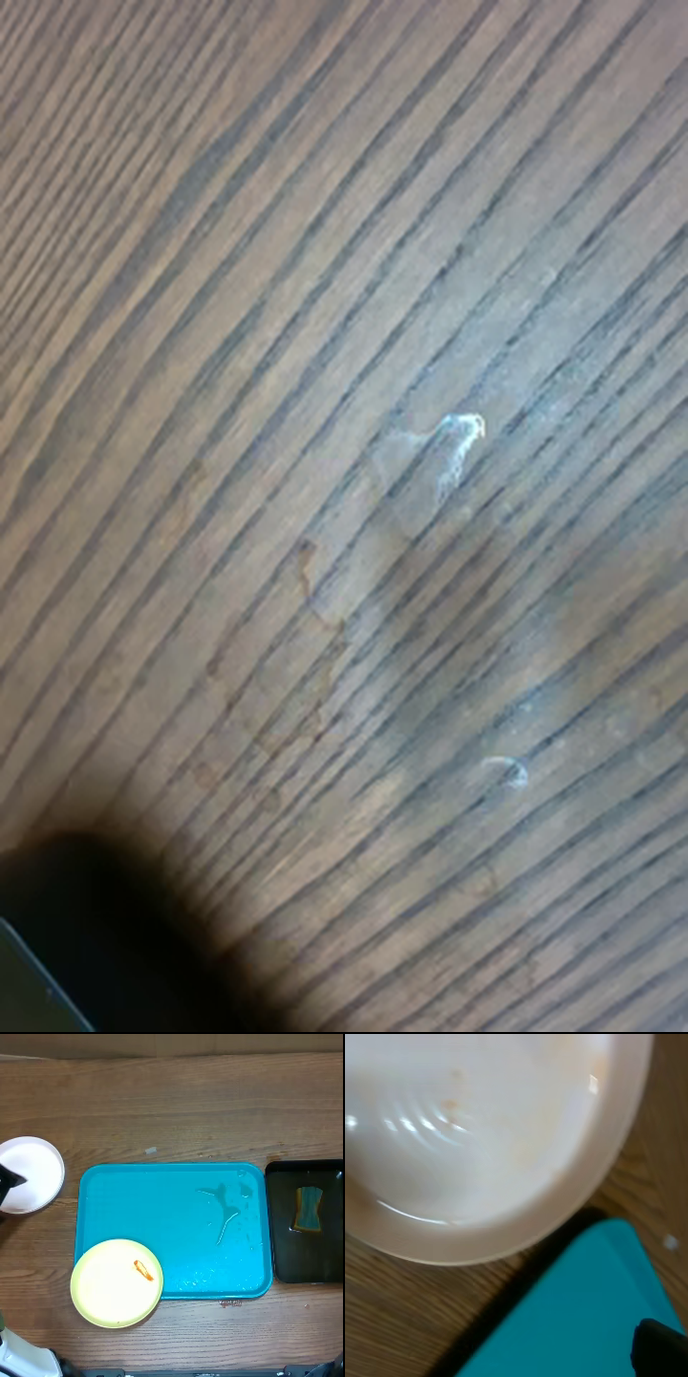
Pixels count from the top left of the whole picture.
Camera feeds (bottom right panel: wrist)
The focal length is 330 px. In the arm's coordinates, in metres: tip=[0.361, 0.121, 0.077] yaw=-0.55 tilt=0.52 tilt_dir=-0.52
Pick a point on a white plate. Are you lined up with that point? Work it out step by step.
White plate: at (443, 1135)
Where the gripper would land: (394, 1229)
Error right in the image ≈ 0.031 m
Error up in the image ≈ 0.039 m
Image right, in the arm's axes = (cos(yaw), sin(yaw)) = (cos(-0.55), sin(-0.55)) = (0.853, -0.523)
Image up, in the arm's axes = (-sin(yaw), cos(yaw)) = (0.523, 0.853)
Move = error right · image right + error up · image up = 0.031 · (0.853, -0.523) + 0.039 · (0.523, 0.853) = (0.047, 0.017) m
New position = tip + move = (0.361, 0.121) + (0.047, 0.017) = (0.408, 0.138) m
Length of the move = √(0.047² + 0.017²) = 0.050 m
Lined up (within 0.02 m)? 0.050 ≥ 0.02, so no
